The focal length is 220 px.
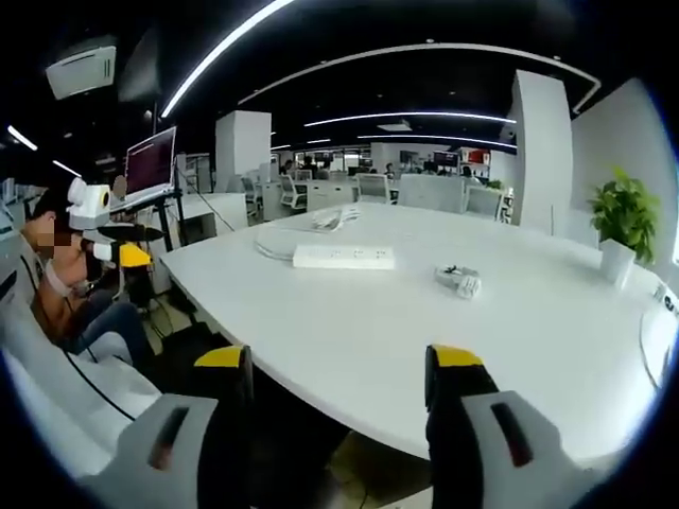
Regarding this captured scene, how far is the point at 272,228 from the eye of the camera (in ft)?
2.490

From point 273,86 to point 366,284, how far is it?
14.175 feet

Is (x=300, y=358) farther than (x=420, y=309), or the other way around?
(x=420, y=309)

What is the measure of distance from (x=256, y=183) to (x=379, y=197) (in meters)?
2.729

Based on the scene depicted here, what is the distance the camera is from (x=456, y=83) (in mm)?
2462

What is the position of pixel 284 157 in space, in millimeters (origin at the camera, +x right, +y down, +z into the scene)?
(-1385, -2497, 5363)

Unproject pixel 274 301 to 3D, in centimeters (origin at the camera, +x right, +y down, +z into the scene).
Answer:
(-9.7, 7.4, 32.8)

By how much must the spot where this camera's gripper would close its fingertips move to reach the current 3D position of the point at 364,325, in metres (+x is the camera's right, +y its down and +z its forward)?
(0.022, 0.037, 0.149)

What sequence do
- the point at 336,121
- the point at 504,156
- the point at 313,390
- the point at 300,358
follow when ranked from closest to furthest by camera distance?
the point at 313,390
the point at 300,358
the point at 504,156
the point at 336,121

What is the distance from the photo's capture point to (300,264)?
44.6cm

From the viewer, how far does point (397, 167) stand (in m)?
5.035

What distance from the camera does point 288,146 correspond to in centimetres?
535.3

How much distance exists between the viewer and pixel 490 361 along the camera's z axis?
19.1 centimetres

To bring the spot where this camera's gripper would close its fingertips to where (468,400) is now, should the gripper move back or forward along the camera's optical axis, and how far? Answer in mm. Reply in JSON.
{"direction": "back", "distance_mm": 73}

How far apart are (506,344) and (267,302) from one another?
1.133 feet

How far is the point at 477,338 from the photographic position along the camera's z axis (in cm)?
23.0

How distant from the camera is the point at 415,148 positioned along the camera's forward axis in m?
4.798

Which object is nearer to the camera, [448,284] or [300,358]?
[300,358]

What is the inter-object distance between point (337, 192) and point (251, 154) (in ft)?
8.942

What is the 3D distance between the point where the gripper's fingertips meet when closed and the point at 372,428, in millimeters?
91

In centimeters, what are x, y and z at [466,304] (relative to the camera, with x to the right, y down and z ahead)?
(20.1, 8.1, 30.4)

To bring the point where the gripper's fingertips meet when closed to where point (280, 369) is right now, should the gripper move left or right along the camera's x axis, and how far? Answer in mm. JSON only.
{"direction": "left", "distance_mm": 71}

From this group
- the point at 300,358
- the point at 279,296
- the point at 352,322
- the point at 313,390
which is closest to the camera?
the point at 313,390

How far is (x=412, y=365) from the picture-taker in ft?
0.678

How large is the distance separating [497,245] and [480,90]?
3769 millimetres

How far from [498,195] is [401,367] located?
93.62 inches
